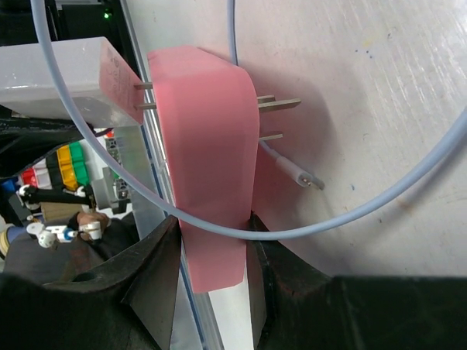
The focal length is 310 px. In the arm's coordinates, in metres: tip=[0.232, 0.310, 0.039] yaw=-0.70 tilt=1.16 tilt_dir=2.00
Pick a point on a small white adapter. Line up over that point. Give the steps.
Small white adapter: at (101, 80)
Spot straight below the gripper: (265, 206)
Offset right in the image: about -0.042 m
Offset up in the image: about 0.063 m
Image right, in the arm's axes = (cos(yaw), sin(yaw)) = (cos(-0.70), sin(-0.70)) = (0.765, -0.644)
Image up, in the arm's axes = (-sin(yaw), cos(yaw)) = (0.644, 0.765)
Move = offset right * image right + offset up * image up = -0.042 * (0.765, -0.644) + 0.063 * (0.644, 0.765) = (0.008, 0.075) m
New position = tip + move = (0.232, 0.310) + (0.008, 0.075) = (0.240, 0.385) m
Length of the move = sqrt(0.008^2 + 0.075^2) = 0.075 m
Lined up before moving (within 0.02 m)? 0.075 >= 0.02, so no
